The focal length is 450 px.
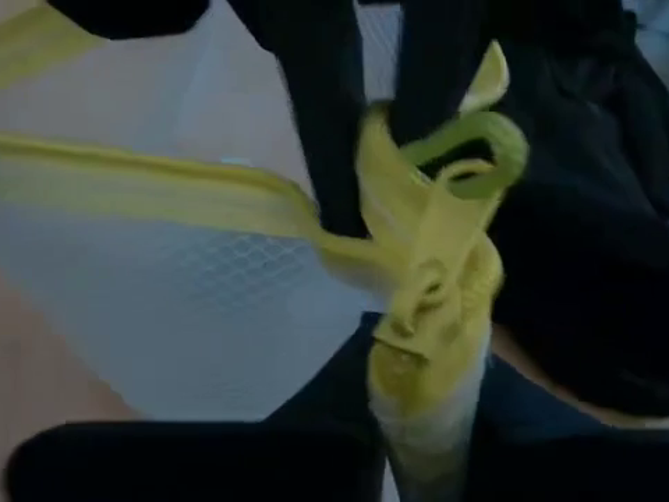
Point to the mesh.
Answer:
[188, 292]

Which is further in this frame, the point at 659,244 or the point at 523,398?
the point at 659,244

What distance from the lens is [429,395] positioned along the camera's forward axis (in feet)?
0.212

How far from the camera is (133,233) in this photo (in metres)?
0.126

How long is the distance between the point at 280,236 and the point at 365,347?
45 millimetres

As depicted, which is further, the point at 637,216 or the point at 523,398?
the point at 637,216

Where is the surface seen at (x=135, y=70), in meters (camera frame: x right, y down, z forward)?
(-0.147, -0.134, 0.344)

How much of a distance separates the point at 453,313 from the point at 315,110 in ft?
0.176

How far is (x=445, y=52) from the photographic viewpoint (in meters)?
0.084

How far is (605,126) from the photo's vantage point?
16.28 inches

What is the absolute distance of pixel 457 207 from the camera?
0.081 metres

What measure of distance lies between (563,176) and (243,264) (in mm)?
273

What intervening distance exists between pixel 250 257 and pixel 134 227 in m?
0.032

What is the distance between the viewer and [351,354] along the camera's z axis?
0.079m

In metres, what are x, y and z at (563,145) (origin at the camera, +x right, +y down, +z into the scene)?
(0.198, -0.091, 0.381)

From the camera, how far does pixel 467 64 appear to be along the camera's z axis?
0.086 metres

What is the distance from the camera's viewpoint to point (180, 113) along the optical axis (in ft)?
1.115

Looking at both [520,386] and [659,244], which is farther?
[659,244]
